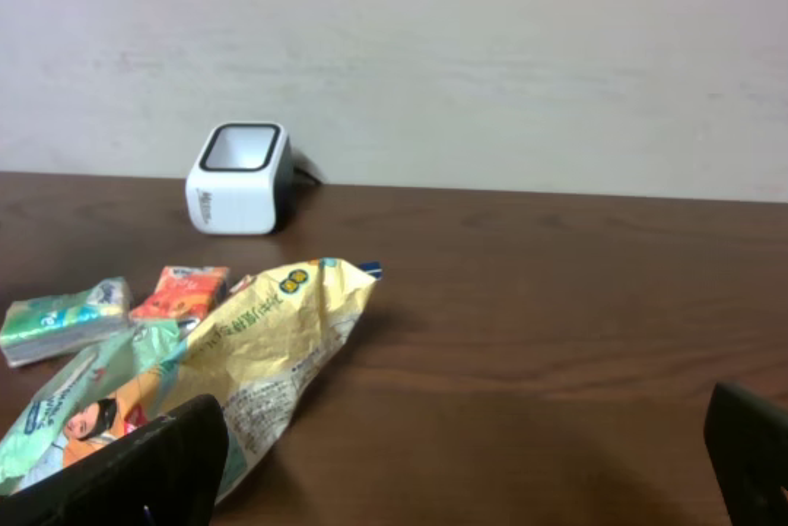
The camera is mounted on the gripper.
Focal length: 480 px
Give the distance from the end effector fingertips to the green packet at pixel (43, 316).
Distance from the fingertips to the green packet at pixel (43, 316): 0.368 meters.
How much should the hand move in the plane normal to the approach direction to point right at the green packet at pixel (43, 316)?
The in-plane displacement from the gripper axis to the green packet at pixel (43, 316) amounts to 0.288 meters left and 0.099 meters down.
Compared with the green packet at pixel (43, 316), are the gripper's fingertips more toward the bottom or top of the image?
The gripper's fingertips are closer to the bottom edge than the green packet at pixel (43, 316).
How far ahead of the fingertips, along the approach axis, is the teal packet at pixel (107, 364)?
The forward distance from the fingertips along the approach axis to the teal packet at pixel (107, 364) is 0.151 meters.
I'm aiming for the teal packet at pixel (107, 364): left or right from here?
With respect to the fingers, the teal packet at pixel (107, 364) is located on the left.
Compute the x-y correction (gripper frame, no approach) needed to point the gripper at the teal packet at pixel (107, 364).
In the gripper's own frame, pointing the fingers straight at the teal packet at pixel (107, 364) calls for a shift of 0.204 meters left and 0.097 meters down.
